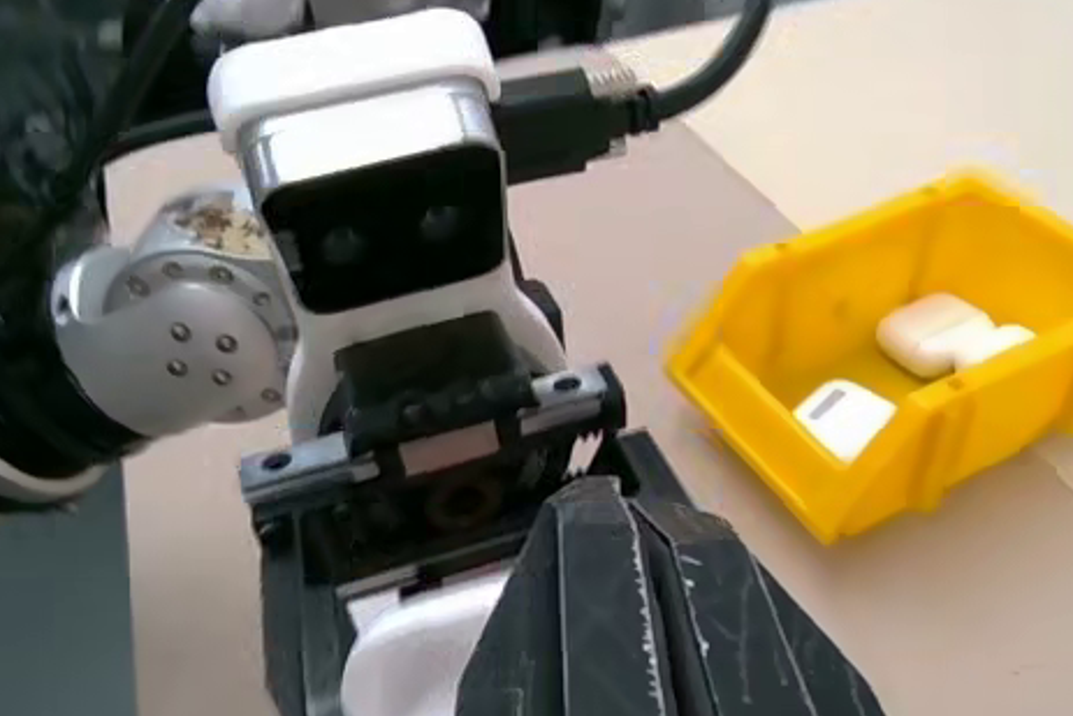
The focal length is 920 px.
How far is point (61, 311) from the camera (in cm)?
24.9
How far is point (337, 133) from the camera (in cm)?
13.8
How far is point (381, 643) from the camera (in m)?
0.145
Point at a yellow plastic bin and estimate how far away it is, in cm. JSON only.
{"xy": [793, 316], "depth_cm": 41.3}
